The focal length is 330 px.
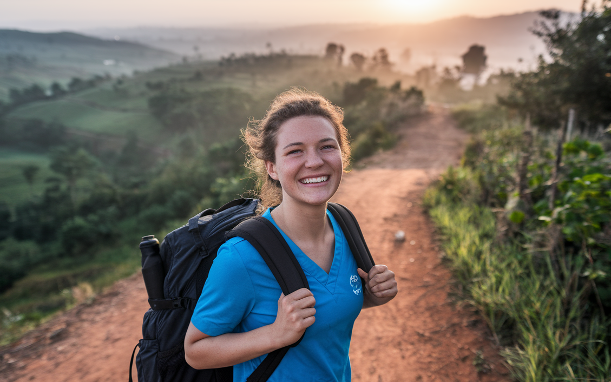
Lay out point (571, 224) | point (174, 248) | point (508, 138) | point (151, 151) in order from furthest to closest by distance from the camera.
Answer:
point (151, 151) → point (508, 138) → point (571, 224) → point (174, 248)

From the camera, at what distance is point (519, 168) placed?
167 inches

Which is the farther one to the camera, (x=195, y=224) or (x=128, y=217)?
(x=128, y=217)

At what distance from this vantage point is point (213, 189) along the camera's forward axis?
12022 millimetres

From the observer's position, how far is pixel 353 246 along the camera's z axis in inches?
61.8

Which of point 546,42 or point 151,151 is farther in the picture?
point 151,151

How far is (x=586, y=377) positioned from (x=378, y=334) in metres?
1.99

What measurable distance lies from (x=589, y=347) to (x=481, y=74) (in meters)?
93.1

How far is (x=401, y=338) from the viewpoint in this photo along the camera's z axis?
394 cm

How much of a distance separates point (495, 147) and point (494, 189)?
2.80m

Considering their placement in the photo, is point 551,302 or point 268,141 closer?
point 268,141

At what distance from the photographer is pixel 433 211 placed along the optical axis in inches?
274

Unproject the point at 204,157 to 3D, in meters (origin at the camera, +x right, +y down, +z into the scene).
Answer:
(-9.42, -3.09, 30.66)

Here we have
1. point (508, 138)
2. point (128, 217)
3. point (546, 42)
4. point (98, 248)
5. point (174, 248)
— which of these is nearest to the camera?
point (174, 248)

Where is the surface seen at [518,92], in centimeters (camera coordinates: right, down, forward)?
(958, -441, 1520)

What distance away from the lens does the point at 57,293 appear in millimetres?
16154

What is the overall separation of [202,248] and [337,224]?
2.15 ft

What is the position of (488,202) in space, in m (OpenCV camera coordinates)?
(3.55, 0.22, 6.49)

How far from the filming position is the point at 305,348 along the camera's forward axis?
4.31 ft

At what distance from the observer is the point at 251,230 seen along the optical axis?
127cm

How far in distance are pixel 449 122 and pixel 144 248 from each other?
2384 cm

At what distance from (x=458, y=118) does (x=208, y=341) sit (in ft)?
80.9

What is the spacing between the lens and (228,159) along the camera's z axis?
2770 centimetres
